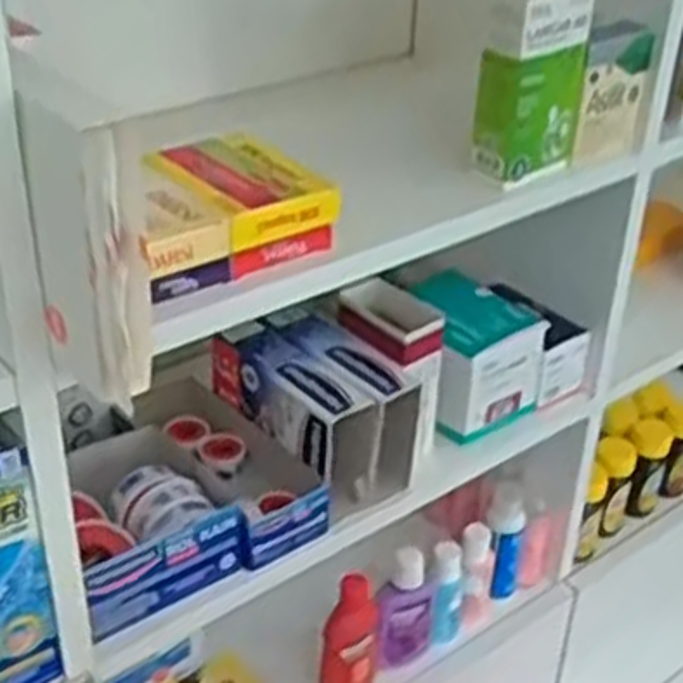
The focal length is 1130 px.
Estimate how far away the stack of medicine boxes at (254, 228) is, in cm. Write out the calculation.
Opposite edges: (145, 213), (340, 213)
Actual span ≈ 11.2 cm
Span in pixels = 340 − 145 = 195 px
Distance from the camera = focal length × actual span ÷ span in pixels = 1130 × 11.2 ÷ 195 = 64.9 cm
